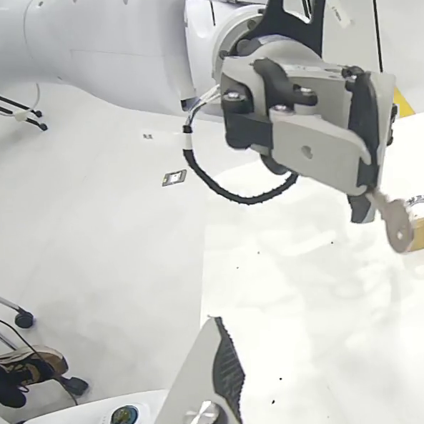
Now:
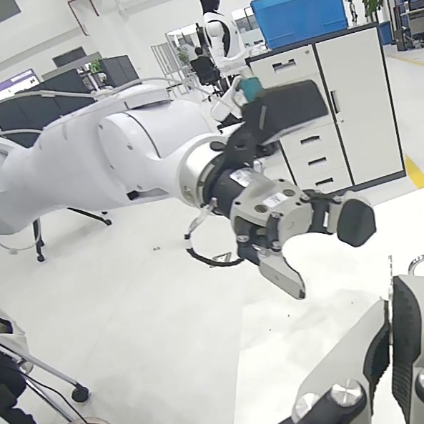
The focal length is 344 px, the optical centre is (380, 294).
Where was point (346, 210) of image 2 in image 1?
moved
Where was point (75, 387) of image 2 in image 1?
[18, 312]
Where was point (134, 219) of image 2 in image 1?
[75, 124]
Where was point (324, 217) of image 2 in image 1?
moved
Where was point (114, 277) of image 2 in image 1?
[55, 191]
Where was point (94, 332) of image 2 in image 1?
[35, 252]
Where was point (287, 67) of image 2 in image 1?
out of view
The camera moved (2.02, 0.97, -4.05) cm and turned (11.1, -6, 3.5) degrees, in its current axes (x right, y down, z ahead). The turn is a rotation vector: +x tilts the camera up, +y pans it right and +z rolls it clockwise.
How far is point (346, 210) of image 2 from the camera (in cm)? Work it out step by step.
Match in image 1: it moved, so can't triangulate
Depth ≈ 35.2 cm
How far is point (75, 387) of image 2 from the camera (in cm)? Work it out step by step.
Match in image 1: (18, 312)
Lens distortion: too large to triangulate
Depth ≈ 171.7 cm
